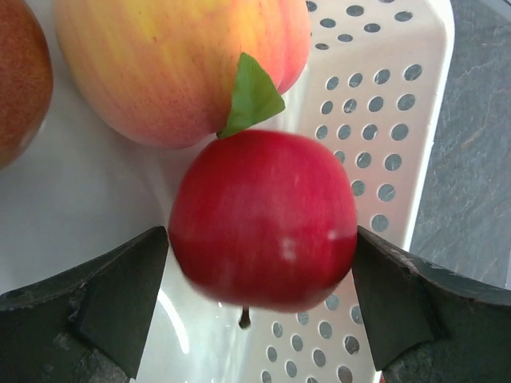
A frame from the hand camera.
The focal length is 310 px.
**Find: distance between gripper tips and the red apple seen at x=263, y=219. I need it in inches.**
approx 2 in

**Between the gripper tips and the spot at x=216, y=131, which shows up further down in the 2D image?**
the gripper tips

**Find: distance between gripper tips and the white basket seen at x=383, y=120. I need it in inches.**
approx 3 in

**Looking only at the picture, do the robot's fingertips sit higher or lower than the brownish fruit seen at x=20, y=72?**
lower

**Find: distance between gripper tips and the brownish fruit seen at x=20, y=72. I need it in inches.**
approx 4 in

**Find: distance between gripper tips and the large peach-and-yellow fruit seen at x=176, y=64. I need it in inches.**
approx 4 in

